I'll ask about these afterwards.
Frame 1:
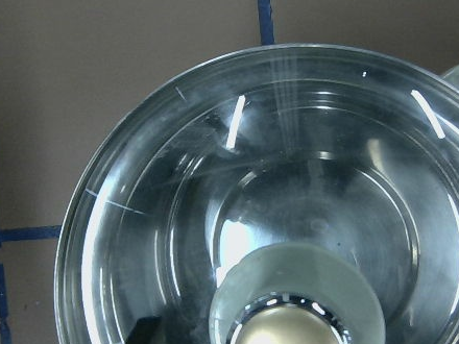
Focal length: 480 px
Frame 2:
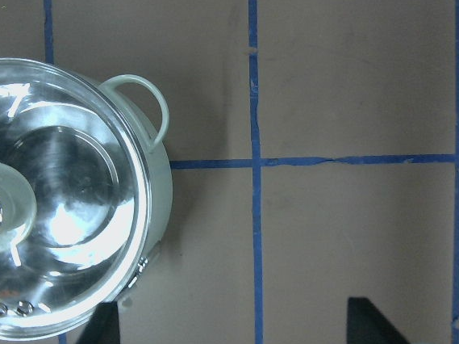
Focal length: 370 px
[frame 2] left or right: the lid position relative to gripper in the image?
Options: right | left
left

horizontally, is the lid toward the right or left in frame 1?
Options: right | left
right

